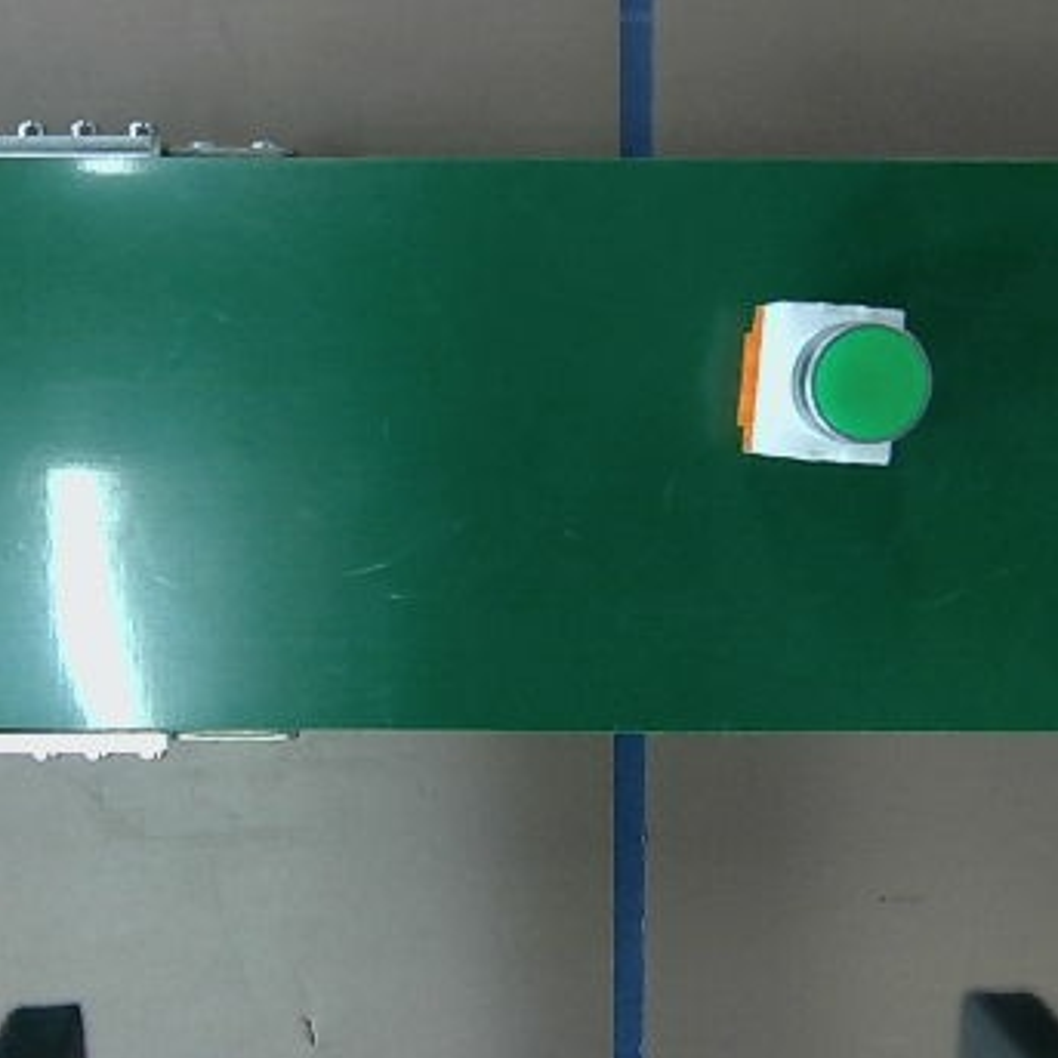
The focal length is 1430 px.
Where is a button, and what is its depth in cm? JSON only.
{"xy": [855, 377], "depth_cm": 33.4}
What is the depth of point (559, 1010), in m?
0.462
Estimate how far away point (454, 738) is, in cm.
45.3
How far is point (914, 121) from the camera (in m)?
0.433
